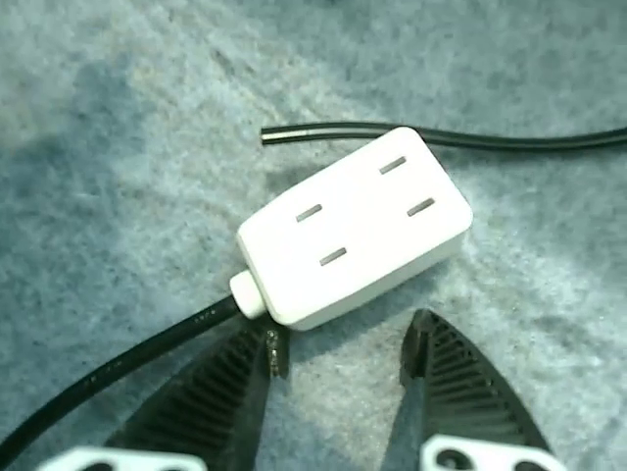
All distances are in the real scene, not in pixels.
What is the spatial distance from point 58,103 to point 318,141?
7.0 centimetres

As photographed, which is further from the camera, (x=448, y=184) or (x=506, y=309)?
(x=506, y=309)

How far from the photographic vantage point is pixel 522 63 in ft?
0.40

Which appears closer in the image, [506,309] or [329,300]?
[329,300]

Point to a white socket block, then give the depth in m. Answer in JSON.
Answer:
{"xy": [353, 230], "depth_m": 0.100}

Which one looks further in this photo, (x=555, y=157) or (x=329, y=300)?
(x=555, y=157)

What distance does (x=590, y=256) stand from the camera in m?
0.12

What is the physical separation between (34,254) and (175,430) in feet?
0.23

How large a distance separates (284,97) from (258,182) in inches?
0.94

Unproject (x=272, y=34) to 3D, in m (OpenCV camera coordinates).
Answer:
(-0.014, -0.054, 0.119)

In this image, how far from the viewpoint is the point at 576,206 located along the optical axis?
121mm

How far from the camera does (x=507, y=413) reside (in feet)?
0.28

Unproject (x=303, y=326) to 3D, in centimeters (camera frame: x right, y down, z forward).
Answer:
(-0.5, 2.1, 10.5)

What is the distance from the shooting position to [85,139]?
0.12m

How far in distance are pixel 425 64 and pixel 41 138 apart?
0.345 feet

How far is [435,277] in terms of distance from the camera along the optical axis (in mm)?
120

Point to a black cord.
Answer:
(118, 369)

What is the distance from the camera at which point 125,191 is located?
119mm

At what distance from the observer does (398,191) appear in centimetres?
10.0
